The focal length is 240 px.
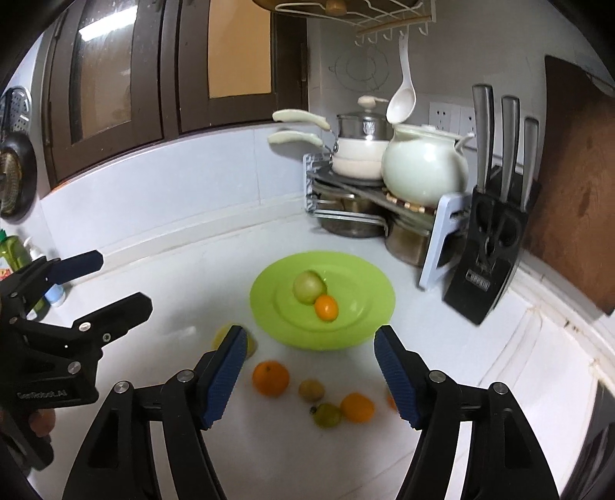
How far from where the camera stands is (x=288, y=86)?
1.690ft

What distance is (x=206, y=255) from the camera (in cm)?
48.4

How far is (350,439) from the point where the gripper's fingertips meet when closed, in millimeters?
160

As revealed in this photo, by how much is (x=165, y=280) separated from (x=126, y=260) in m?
0.18

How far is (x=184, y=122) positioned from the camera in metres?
0.44

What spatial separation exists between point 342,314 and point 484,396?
27.7cm

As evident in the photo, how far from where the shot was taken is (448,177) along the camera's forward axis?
29.1cm

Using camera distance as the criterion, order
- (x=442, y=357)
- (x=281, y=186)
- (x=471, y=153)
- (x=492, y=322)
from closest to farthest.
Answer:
(x=442, y=357), (x=492, y=322), (x=471, y=153), (x=281, y=186)

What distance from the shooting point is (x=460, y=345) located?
276mm

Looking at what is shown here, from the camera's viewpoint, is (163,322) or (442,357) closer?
(442,357)

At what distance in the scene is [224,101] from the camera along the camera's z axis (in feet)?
1.52

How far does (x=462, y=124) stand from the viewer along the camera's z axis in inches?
14.13

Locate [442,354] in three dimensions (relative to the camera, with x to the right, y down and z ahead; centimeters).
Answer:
(17.9, 12.2, 26.9)

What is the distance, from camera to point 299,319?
329 mm

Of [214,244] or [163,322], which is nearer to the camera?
[163,322]

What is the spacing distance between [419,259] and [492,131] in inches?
11.19

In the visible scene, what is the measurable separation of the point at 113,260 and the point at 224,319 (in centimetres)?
38.4

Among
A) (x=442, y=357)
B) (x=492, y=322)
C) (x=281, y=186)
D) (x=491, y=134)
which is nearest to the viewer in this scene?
(x=491, y=134)

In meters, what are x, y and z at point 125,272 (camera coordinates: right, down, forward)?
(-0.442, 0.020, 0.437)

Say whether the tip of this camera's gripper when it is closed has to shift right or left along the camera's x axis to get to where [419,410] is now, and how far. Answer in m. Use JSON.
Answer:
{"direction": "right", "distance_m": 0.035}

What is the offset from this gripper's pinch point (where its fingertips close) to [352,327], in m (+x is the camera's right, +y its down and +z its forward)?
(0.055, 0.049, 0.177)

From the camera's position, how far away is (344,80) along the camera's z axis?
0.47 meters

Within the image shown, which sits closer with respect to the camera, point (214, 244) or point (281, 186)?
point (214, 244)

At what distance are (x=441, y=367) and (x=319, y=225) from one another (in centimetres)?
43.8

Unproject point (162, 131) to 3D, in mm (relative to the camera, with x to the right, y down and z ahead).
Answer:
(-363, -325, 430)

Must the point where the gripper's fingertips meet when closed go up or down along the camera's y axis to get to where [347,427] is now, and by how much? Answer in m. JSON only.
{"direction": "down", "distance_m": 0.134}

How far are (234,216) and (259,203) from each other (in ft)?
0.25
